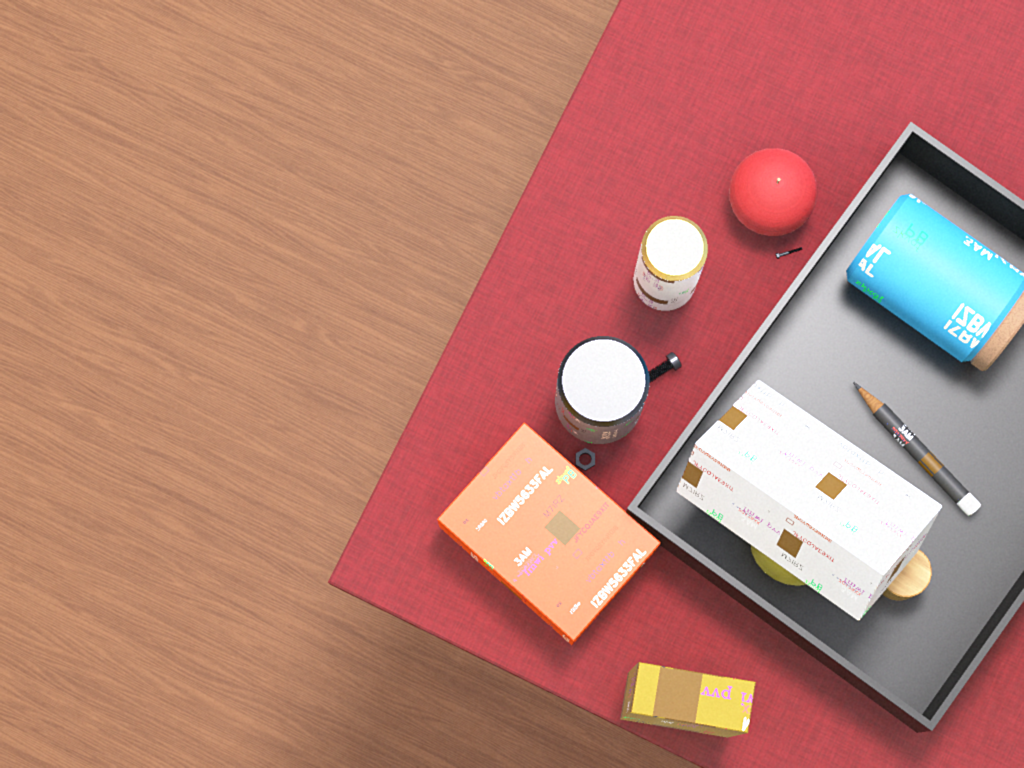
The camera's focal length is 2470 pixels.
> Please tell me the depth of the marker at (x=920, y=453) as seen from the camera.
Approximately 6.8 ft.
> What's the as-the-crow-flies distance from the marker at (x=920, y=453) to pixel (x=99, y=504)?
Estimated: 3.6 ft.
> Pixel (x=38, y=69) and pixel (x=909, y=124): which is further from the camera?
Farther: pixel (x=38, y=69)
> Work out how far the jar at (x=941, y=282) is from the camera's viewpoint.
Somewhere near 6.6 ft.
